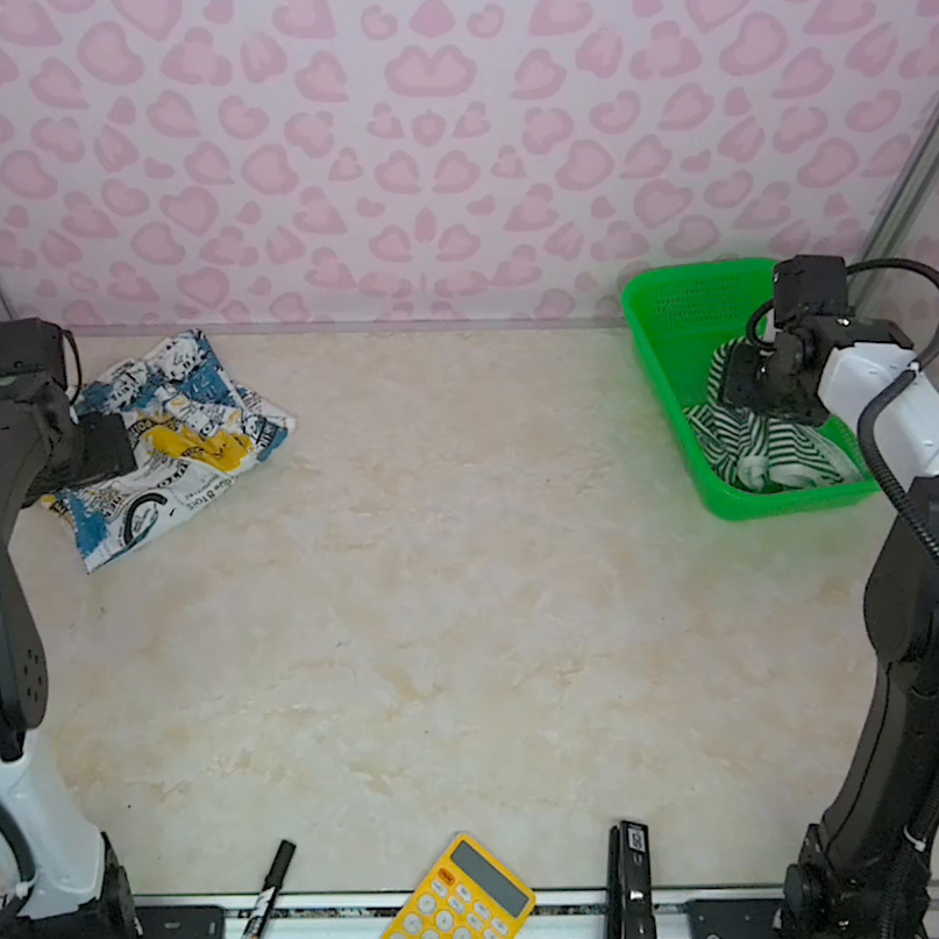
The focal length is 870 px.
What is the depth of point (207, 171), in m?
1.074
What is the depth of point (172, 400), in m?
1.069
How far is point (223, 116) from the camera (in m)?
1.024
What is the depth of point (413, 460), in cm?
109.1
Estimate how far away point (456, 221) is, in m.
1.132
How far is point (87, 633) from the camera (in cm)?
94.8
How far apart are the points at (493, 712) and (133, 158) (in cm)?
76.1
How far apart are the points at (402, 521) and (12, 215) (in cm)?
63.4
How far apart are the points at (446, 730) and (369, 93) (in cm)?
70.3
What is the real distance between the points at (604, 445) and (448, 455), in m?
0.201
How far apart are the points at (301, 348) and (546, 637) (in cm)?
51.7
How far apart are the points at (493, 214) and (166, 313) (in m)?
0.484
